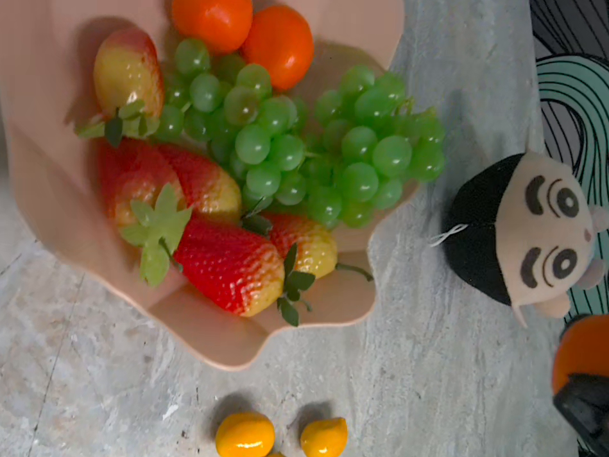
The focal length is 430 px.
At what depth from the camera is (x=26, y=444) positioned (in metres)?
0.177

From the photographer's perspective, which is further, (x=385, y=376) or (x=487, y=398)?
(x=487, y=398)

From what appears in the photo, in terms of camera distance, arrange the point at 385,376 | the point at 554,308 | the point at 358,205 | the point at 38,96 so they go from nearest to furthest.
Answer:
the point at 38,96 → the point at 358,205 → the point at 385,376 → the point at 554,308

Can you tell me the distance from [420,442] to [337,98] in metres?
0.285

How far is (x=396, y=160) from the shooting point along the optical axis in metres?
0.233

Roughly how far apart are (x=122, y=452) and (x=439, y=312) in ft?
1.000

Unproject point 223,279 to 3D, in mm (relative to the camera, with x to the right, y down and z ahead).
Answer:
(-39, 23, 202)

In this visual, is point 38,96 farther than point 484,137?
No

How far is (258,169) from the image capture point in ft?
0.760

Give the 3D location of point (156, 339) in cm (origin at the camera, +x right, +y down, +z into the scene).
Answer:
(-8.5, 5.9, 23.1)

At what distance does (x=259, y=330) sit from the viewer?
0.217 meters

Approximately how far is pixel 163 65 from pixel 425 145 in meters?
0.148

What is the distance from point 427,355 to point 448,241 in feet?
0.318

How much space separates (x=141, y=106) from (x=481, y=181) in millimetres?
310

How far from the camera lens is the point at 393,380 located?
0.370 m

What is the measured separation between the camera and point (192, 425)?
0.241m

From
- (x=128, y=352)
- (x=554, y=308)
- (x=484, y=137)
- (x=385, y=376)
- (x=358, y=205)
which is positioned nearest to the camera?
(x=128, y=352)

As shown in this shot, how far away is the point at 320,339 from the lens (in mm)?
319

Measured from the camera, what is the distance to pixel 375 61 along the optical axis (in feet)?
0.976

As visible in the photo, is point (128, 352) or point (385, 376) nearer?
point (128, 352)

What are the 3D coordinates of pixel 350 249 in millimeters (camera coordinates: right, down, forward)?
(25, 13, 274)

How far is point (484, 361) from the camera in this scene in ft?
1.529

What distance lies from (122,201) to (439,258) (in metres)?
0.320
